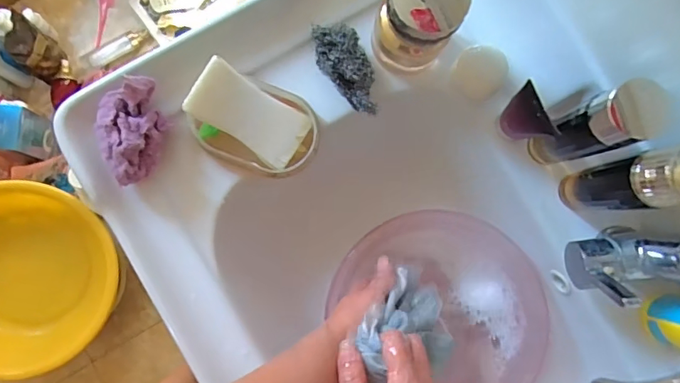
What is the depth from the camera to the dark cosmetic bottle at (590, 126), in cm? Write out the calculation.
Edges: (527, 144), (670, 103)
Physical span across the view ≈ 12.8 cm
Span in the image = √((670 - 527)² + (144 - 103)²) = 149 px
Focal length ≈ 490 px
Distance = focal length · physical span / span in the image = 490 · 12.8 / 149 = 42.1 cm
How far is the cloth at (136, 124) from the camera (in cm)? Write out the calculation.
Edges: (131, 75), (131, 184)
Physical span across the view ≈ 10.0 cm
Span in the image = 184 - 75 = 109 px
Distance = focal length · physical span / span in the image = 490 · 10.0 / 109 = 45.0 cm
